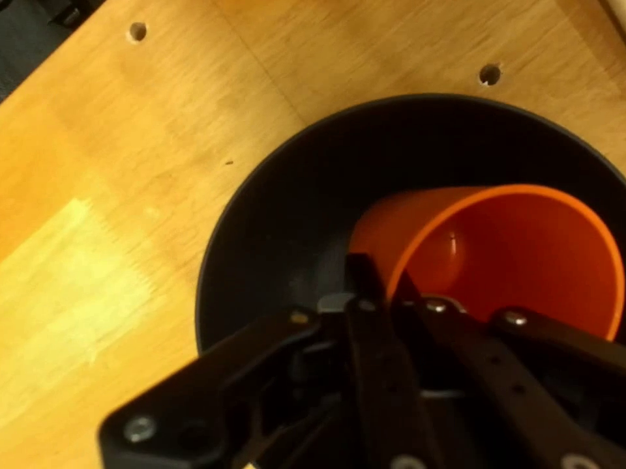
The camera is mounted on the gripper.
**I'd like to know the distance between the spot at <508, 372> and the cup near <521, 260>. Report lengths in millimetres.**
112

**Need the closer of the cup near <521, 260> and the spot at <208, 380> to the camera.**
spot at <208, 380>

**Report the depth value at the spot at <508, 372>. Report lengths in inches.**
3.7

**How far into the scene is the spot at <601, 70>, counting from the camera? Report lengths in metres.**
0.222

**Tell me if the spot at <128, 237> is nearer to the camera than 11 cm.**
No.

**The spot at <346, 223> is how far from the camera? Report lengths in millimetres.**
228

